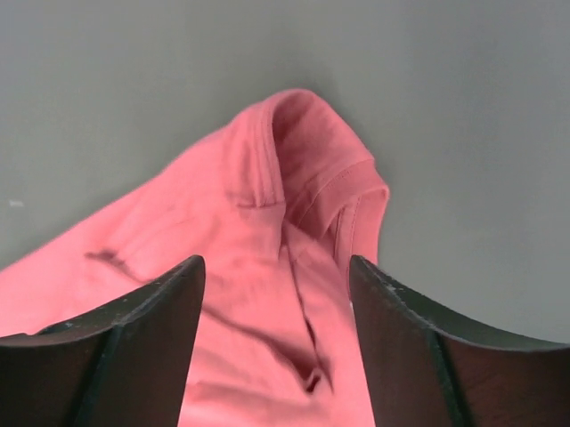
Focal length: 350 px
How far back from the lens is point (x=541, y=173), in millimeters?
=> Its depth is about 192 millimeters.
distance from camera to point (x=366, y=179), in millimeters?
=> That's 202 millimeters.
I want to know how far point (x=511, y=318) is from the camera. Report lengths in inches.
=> Looks like 8.2 inches.
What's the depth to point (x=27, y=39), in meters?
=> Looks like 0.252 meters.
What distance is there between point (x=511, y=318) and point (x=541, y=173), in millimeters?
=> My estimate is 87 millimeters.
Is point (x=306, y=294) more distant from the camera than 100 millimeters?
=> Yep.
